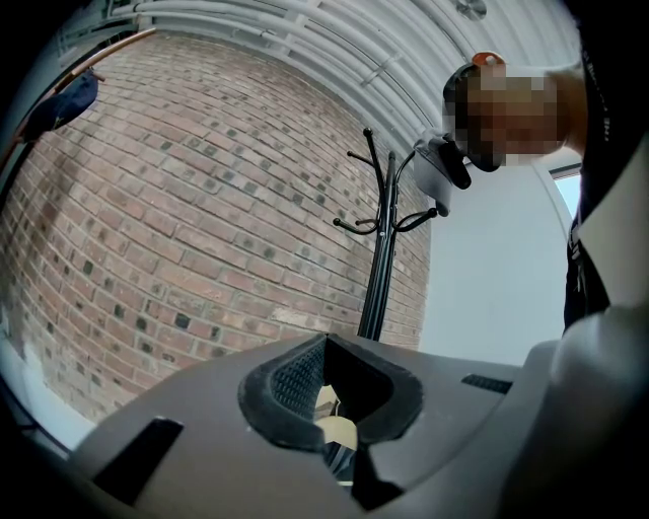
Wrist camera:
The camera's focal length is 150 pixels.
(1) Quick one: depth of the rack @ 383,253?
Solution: Somewhere near 33.9 cm.
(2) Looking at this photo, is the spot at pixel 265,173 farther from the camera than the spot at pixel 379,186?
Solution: Yep.
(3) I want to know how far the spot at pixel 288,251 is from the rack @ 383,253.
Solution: About 31.7 cm, straight-line.
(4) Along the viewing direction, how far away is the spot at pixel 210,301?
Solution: Maybe 37.2 cm.
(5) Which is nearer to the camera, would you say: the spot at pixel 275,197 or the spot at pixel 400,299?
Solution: It's the spot at pixel 275,197.
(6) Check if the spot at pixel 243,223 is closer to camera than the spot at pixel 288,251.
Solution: Yep.
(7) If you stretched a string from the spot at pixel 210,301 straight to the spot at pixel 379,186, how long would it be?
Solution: I'd say 55.5 cm.
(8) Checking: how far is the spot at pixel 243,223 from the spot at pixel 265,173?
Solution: roughly 21.0 cm
